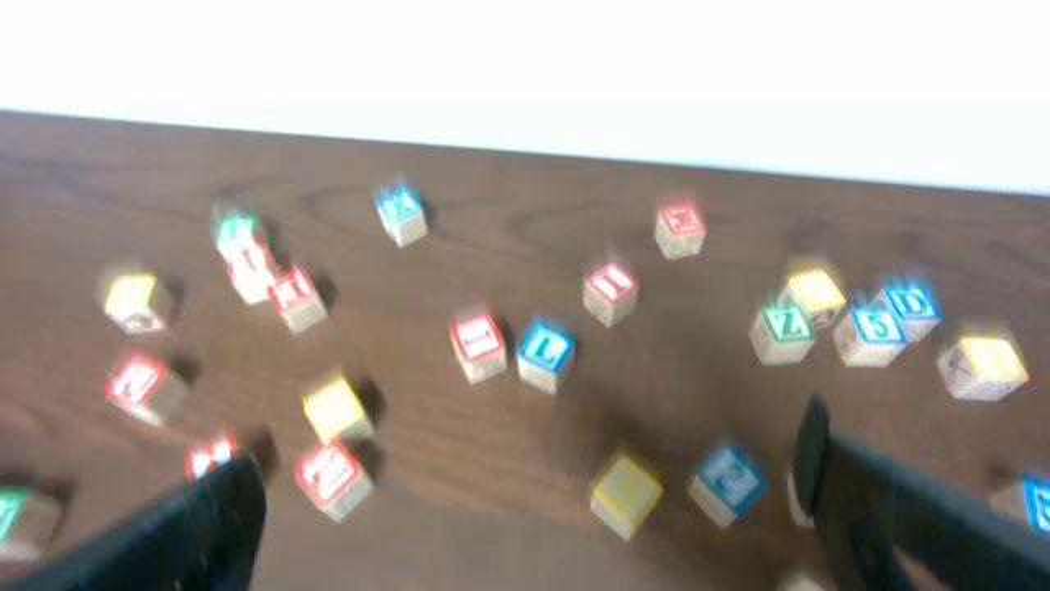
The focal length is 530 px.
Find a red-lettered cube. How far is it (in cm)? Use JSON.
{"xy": [333, 481], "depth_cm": 31.6}
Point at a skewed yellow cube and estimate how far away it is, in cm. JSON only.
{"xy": [625, 493], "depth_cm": 30.4}
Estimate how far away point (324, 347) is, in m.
0.409
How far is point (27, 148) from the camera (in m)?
0.586
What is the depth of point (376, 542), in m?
0.322
